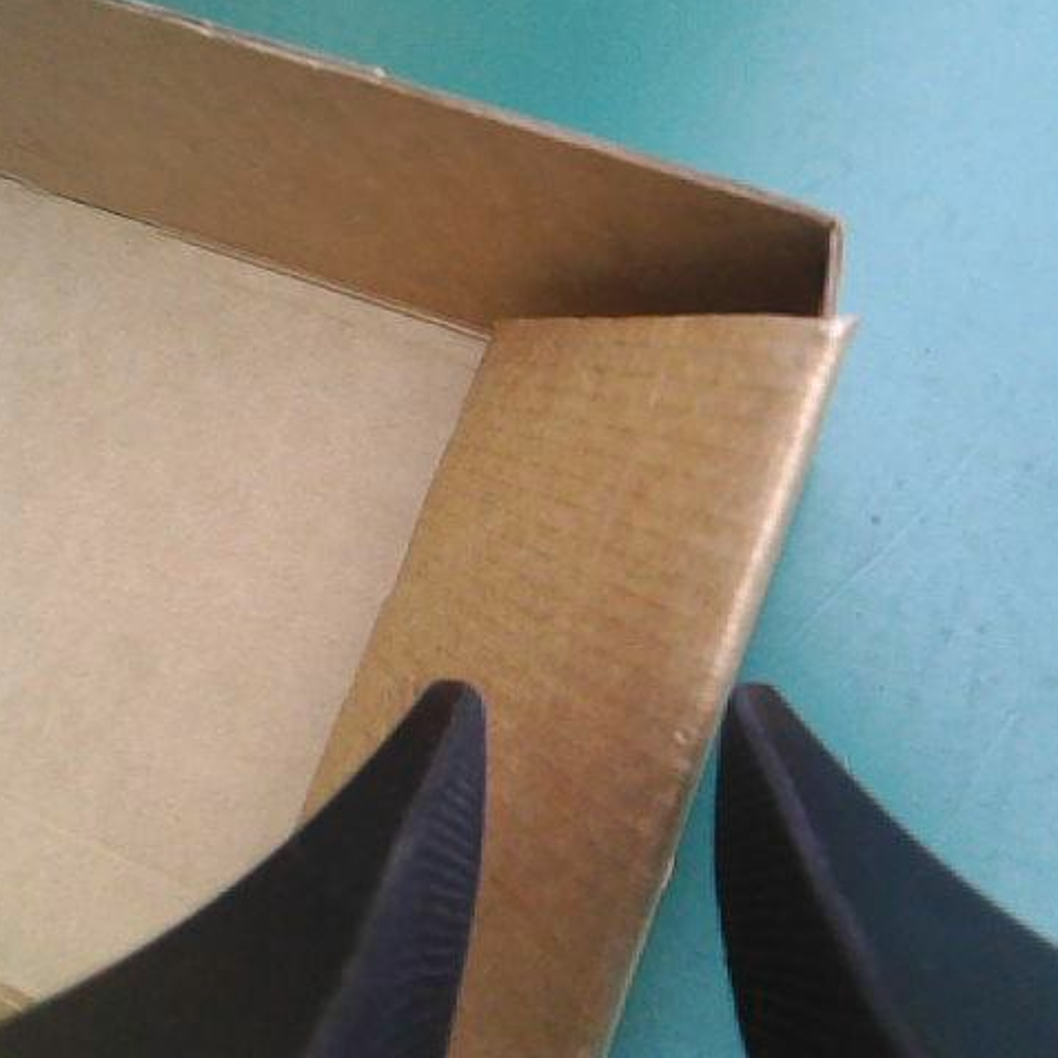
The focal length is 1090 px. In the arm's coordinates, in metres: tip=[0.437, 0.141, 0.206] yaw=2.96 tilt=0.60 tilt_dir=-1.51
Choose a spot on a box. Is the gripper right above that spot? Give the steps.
Box: at (311, 375)
Where the gripper would land: (619, 756)
Offset right in the picture ≈ -0.088 m
Offset up in the picture ≈ 0.085 m
Picture right, in the arm's axes = (cos(yaw), sin(yaw)) = (cos(2.96), sin(2.96)) = (-0.984, 0.181)
Picture up, in the arm's axes = (-sin(yaw), cos(yaw)) = (-0.181, -0.984)
Move = offset right × picture right + offset up × picture up = -0.088 × (-0.984, 0.181) + 0.085 × (-0.181, -0.984) = (0.071, -0.100) m
Goal = tip + move = (0.437, 0.141) + (0.071, -0.100) = (0.508, 0.041) m
Length of the move = √(0.071² + (-0.100)²) = 0.123 m
Lined up (within 0.02 m)? 0.123 ≥ 0.02, so no
